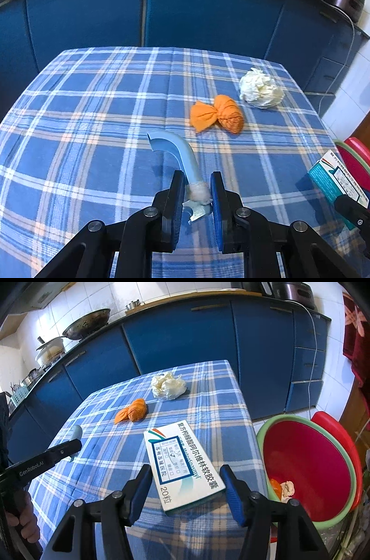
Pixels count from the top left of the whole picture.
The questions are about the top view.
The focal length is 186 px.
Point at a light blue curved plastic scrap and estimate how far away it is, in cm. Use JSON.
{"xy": [178, 154], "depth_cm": 13.6}
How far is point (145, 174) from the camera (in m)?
0.17
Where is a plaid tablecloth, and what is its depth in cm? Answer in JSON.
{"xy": [83, 133], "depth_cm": 19.2}
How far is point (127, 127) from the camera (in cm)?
21.0
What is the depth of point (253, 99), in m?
0.26
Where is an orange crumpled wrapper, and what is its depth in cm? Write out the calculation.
Pixel: (218, 116)
Opposite edges: (189, 113), (242, 114)
Span in pixels = sqrt((242 - 189)^2 + (114 - 113)^2) = 53 px
Real span: about 6.5 cm
Distance = focal length * real span / span in pixels = 186 * 6.5 / 53 = 22.8 cm
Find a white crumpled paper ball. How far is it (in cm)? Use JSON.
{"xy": [260, 89], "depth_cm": 25.2}
